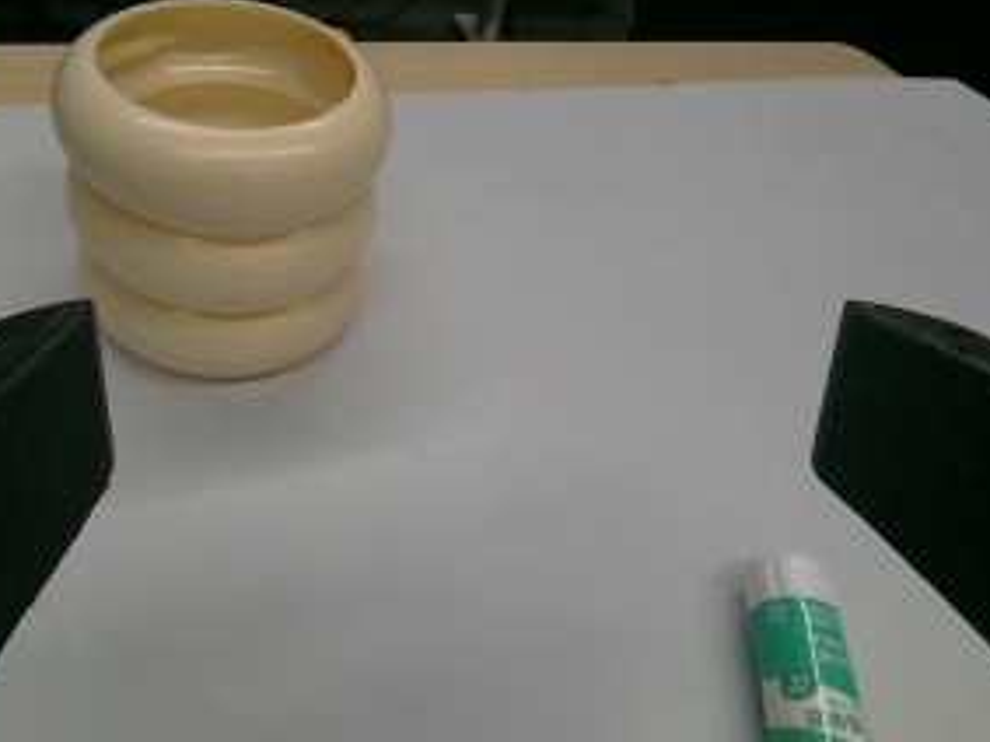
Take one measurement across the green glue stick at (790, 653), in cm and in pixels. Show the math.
Real span ≈ 2.5 cm
Opposite edges: (755, 661), (844, 643)
Span in pixels = √((844 - 755)² + (661 - 643)²) = 91 px
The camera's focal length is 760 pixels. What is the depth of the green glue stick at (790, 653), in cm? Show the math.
Distance from the camera = focal length · real span / span in pixels = 760 · 2.5 / 91 = 20.9 cm
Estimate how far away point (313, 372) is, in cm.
28.0
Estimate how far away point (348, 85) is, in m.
0.249
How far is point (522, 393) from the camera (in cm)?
29.1
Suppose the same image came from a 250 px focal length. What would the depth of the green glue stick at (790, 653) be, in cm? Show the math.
Distance from the camera = focal length · real span / span in pixels = 250 · 2.5 / 91 = 6.9 cm
